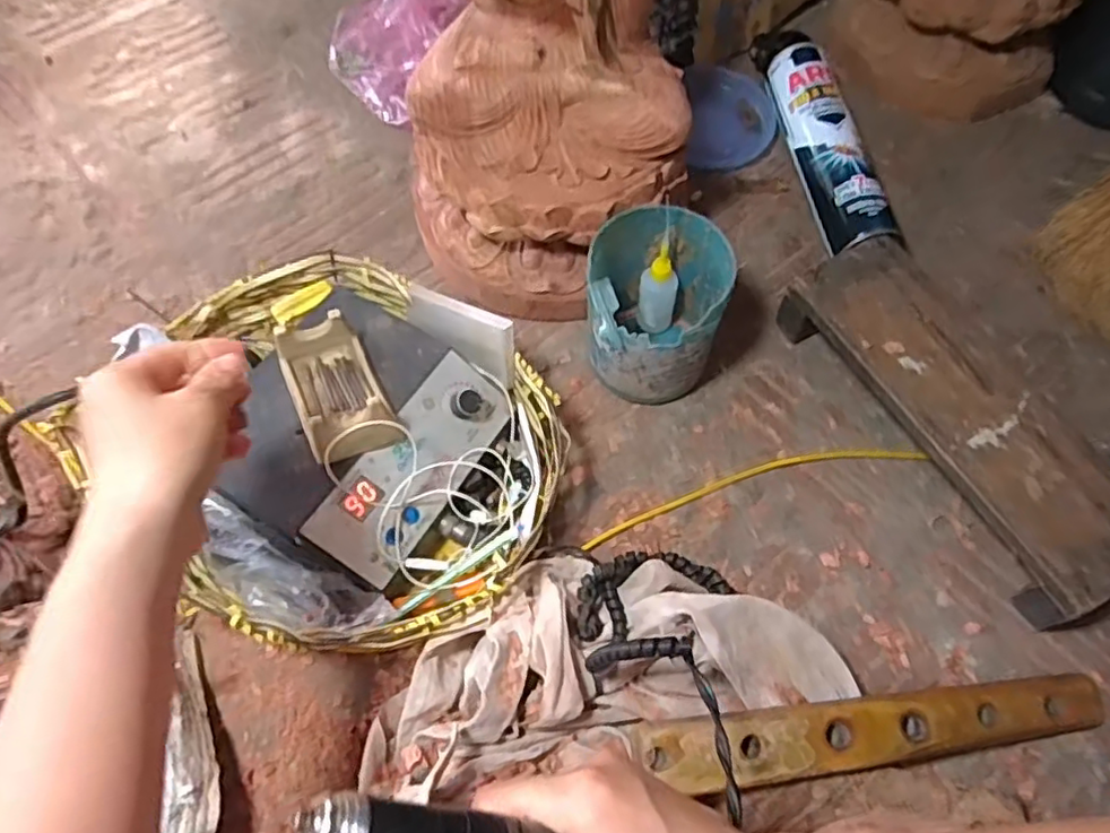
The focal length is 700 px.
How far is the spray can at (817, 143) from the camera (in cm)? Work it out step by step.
Edges: (775, 31), (864, 242)
Physical size ≈ 22.3 cm
Size in pixels = √((864 - 775)² + (242 - 31)²) = 229 px
Distance = focal length × physical size / size in pixels = 700 × 22.3 / 229 = 68.2 cm
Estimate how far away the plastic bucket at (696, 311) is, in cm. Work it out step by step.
Edges: (661, 204), (661, 404)
Physical size ≈ 16.2 cm
Size in pixels = 404 - 204 = 200 px
Distance = focal length × physical size / size in pixels = 700 × 16.2 / 200 = 56.7 cm
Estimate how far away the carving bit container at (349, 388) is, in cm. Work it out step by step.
Edges: (329, 311), (382, 449)
Physical size ≈ 10.2 cm
Size in pixels = √((382 - 329)² + (449 - 311)²) = 148 px
Distance = focal length × physical size / size in pixels = 700 × 10.2 / 148 = 48.2 cm
